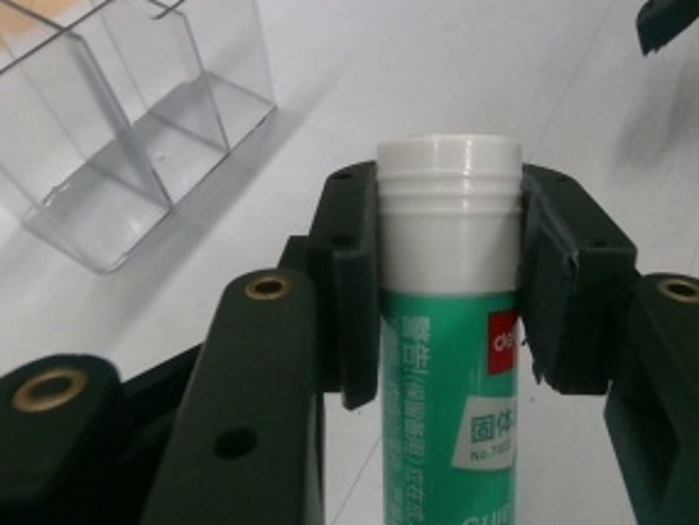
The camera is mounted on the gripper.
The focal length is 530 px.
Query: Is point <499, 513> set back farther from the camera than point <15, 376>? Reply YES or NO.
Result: YES
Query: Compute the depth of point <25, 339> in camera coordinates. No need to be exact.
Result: 230 mm
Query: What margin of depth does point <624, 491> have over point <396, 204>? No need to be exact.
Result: 83 mm
